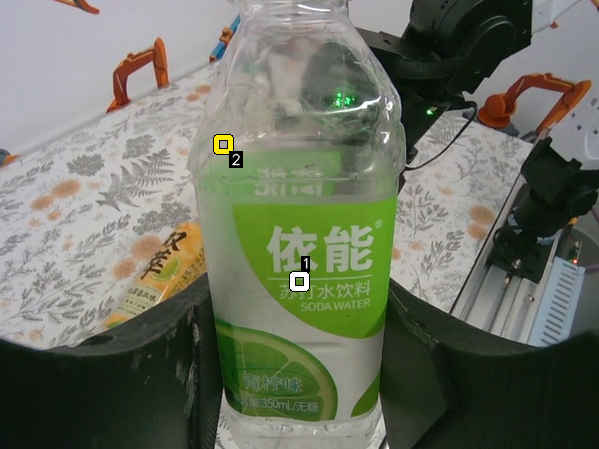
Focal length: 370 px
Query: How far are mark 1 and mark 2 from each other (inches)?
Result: 1.5 inches
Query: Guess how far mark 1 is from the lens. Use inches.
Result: 3.6 inches
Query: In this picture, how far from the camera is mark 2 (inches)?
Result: 3.3 inches
